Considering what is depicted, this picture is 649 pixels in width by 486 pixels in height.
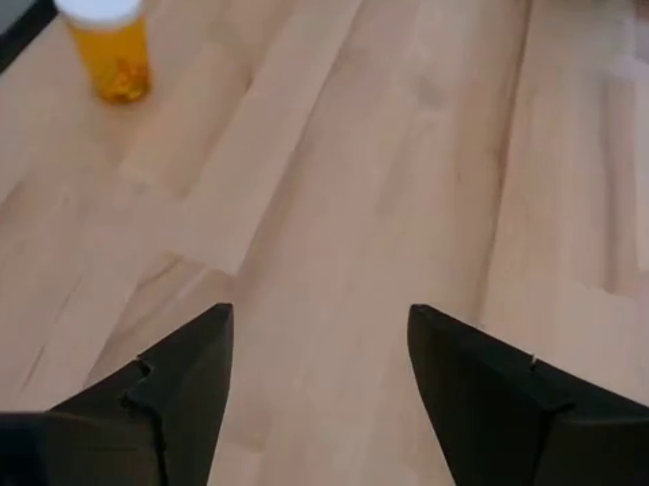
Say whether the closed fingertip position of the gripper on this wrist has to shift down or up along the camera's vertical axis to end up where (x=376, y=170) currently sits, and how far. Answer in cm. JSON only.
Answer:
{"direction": "up", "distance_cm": 6.6}

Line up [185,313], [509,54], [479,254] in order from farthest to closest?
[509,54]
[479,254]
[185,313]

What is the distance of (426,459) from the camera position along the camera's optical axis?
219mm

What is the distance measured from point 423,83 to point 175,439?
12.69 inches

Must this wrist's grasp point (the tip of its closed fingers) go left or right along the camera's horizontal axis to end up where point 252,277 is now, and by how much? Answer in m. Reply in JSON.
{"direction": "left", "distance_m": 0.041}

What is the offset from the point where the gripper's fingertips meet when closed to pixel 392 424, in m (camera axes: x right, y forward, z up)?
(0.033, 0.113, -0.073)

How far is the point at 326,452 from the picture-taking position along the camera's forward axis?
8.27 inches

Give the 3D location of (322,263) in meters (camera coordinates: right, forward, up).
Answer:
(-0.002, 0.252, -0.012)

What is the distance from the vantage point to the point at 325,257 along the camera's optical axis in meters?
0.25

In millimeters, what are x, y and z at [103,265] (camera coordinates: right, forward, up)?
(-120, 225, -12)

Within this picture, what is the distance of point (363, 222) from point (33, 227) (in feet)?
0.62

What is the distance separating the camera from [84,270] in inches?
8.75

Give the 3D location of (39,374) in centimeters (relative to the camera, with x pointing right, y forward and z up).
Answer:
(-13.7, 19.7, -6.4)

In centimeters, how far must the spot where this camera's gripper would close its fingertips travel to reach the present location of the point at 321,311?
13.2

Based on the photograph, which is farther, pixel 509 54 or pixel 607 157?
pixel 509 54

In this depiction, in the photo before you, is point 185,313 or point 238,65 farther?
point 238,65

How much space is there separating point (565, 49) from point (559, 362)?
0.27 m

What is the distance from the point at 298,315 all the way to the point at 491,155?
0.18m

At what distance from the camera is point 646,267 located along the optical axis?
0.30 m

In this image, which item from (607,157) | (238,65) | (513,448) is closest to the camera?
(513,448)

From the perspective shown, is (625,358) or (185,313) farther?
(625,358)

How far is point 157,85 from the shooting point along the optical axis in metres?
0.28

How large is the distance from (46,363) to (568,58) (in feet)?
1.43

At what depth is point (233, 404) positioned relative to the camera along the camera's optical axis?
21.0cm

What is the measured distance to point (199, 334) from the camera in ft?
0.27

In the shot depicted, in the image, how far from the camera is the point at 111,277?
22.4 centimetres

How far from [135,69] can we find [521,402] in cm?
27.3
